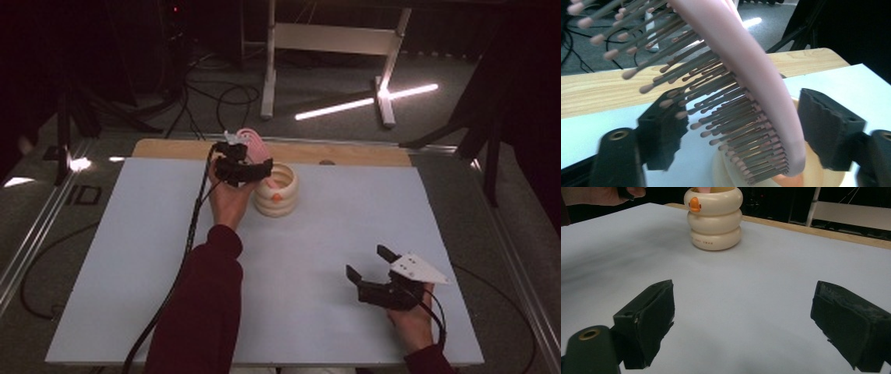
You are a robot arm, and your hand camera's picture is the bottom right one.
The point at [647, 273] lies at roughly 27.1 centimetres from the camera.
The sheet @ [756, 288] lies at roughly 23.4 centimetres from the camera.
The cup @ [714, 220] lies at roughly 27.9 centimetres from the camera.
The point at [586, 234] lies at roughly 40.1 centimetres from the camera.
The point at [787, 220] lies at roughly 164.0 centimetres from the camera.
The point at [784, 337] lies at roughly 17.5 centimetres from the camera.
